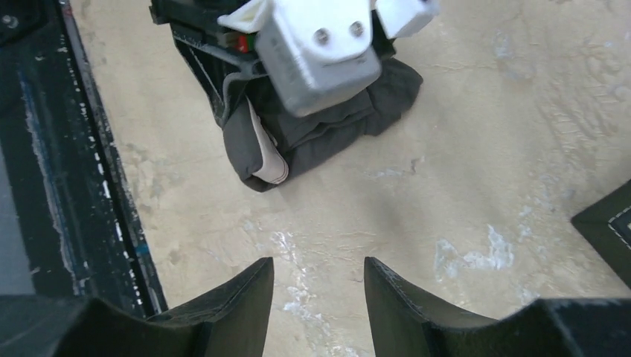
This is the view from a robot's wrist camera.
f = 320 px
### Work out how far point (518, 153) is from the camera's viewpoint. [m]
0.244 m

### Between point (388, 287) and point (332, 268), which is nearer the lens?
point (388, 287)

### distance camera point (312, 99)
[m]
0.129 m

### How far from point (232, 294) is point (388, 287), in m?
0.046 m

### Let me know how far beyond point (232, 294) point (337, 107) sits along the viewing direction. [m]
0.165 m

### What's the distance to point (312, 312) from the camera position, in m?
0.269 m

